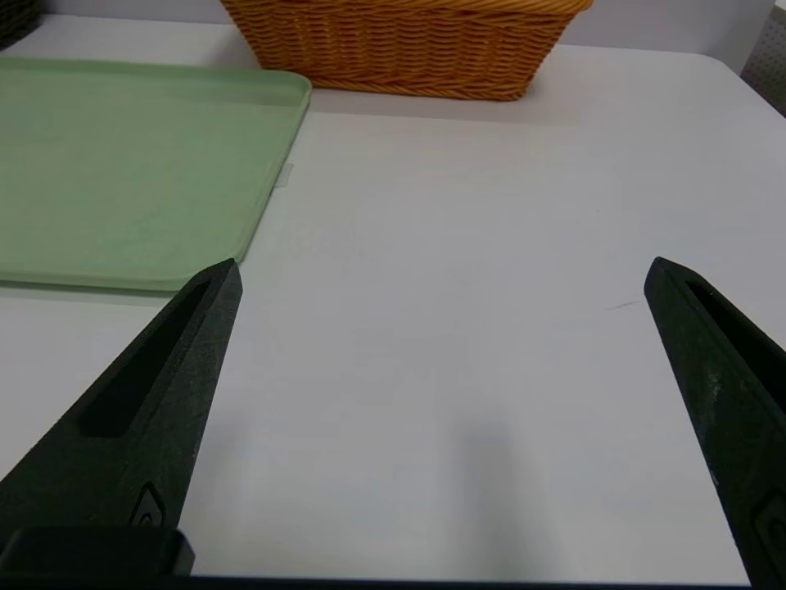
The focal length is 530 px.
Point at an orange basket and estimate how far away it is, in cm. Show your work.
Location: (426, 47)
Opposite edges: (253, 50), (549, 50)
Span in pixels = 549 - 253 = 296 px
True span ~ 23.5 cm
Depth = focal length * true span / span in pixels = 530 * 23.5 / 296 = 42.1 cm
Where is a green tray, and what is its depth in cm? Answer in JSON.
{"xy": [69, 173], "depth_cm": 33.9}
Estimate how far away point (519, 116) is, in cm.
42.8
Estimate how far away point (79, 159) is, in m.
0.351
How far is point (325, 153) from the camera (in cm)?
37.4
